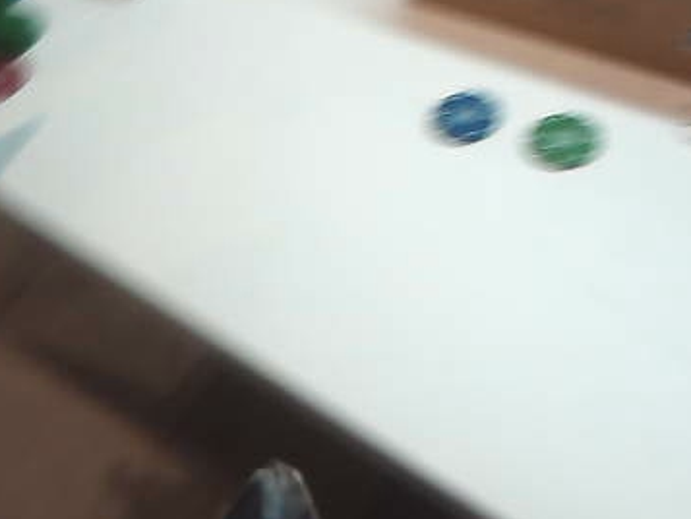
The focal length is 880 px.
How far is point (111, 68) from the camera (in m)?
0.574
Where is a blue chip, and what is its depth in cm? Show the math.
Pixel: (469, 115)
Edge pixels: (434, 117), (498, 117)
Apparent span = 498 - 434 = 64 px
True span ≈ 3.5 cm
Depth = focal length × true span / apparent span = 880 × 3.5 / 64 = 48.1 cm
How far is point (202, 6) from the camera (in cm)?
60.1
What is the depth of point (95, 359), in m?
1.273
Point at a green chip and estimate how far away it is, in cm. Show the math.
Pixel: (568, 142)
Edge pixels: (531, 140), (600, 140)
Apparent span = 600 - 531 = 69 px
True span ≈ 3.6 cm
Depth = focal length × true span / apparent span = 880 × 3.6 / 69 = 45.9 cm
